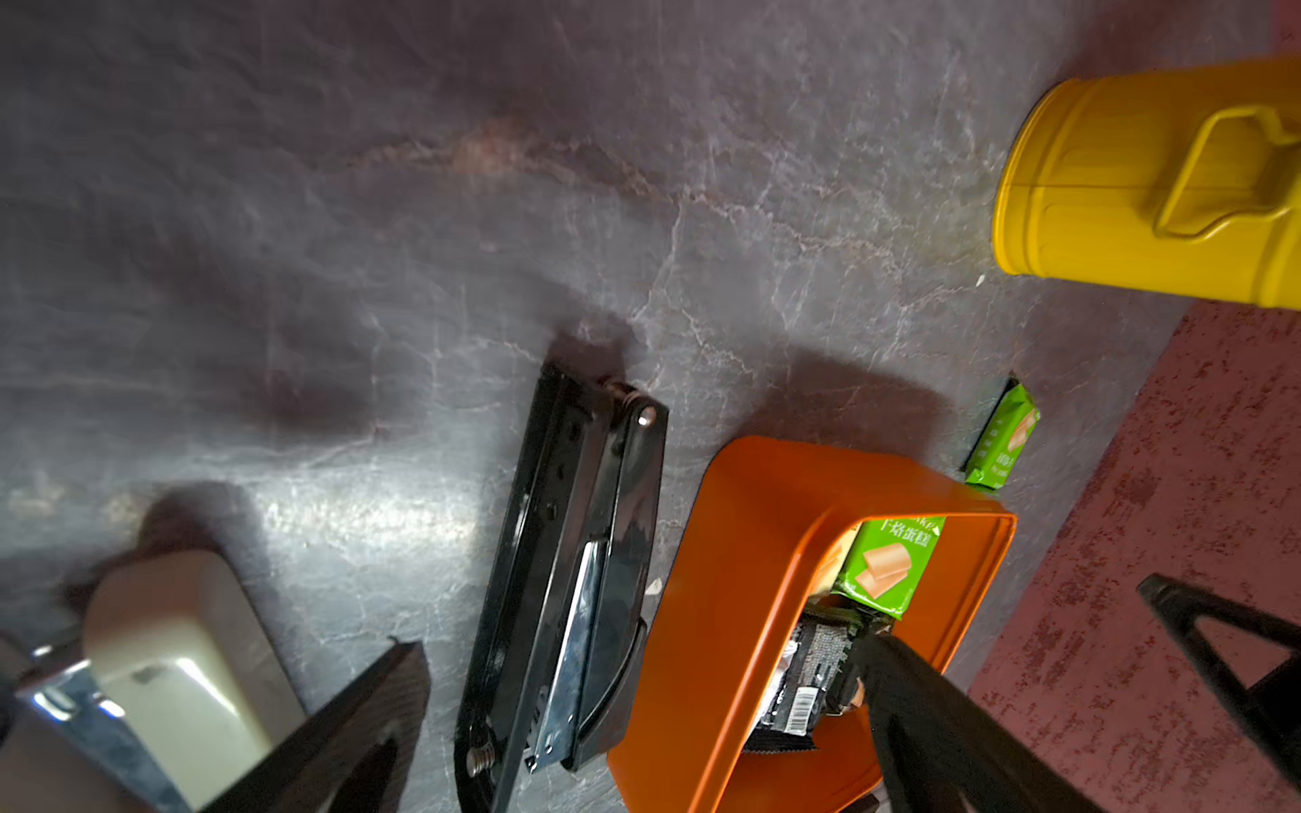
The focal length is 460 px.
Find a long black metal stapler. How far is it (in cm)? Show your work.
Position in the image: (558, 679)
Endpoints: (488, 583), (645, 619)
Apparent span = √((645 - 488)² + (619 - 583)²) = 161 px
Physical span ≈ 5.7 cm
Distance = focal length · physical span / apparent span = 460 · 5.7 / 161 = 16.3 cm
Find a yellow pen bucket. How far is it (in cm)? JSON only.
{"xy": [1149, 190], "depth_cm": 18.9}
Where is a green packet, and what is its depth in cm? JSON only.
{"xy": [892, 549], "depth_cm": 25.3}
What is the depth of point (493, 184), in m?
0.119
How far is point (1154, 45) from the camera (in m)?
0.270
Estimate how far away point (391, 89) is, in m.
0.102
